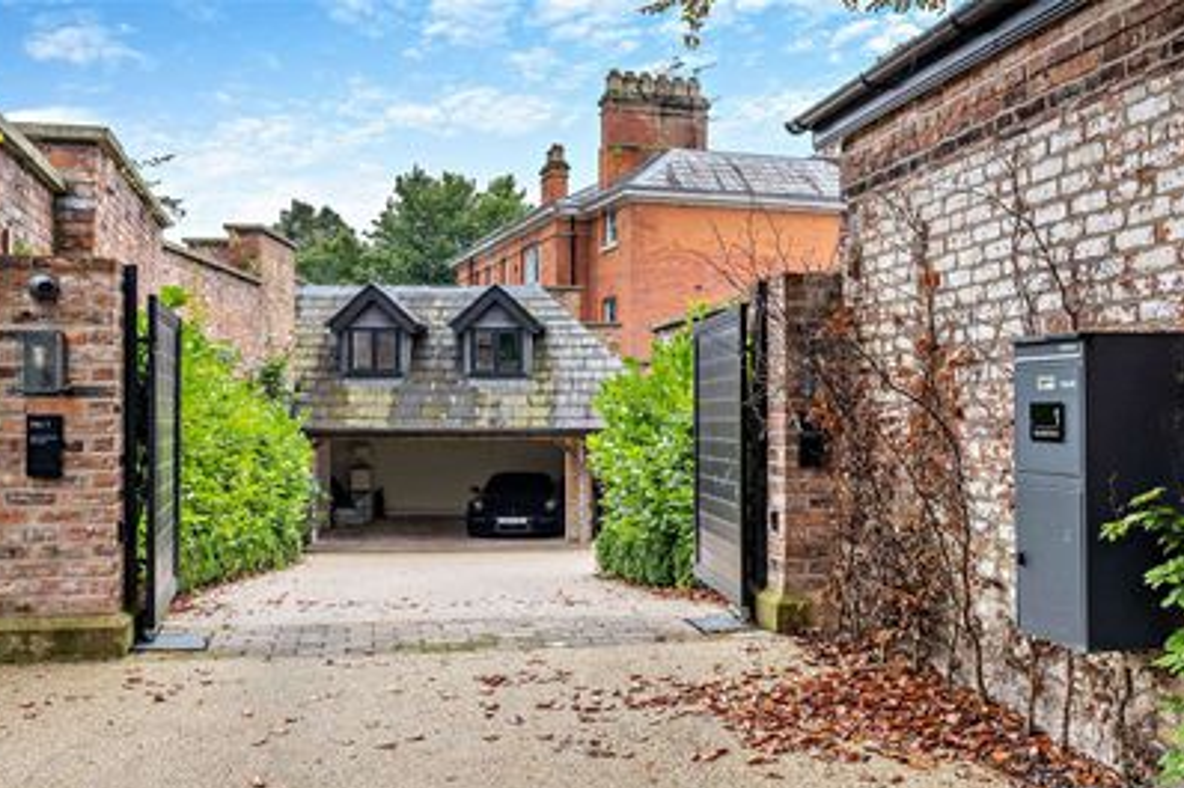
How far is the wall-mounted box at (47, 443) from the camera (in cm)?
677.7
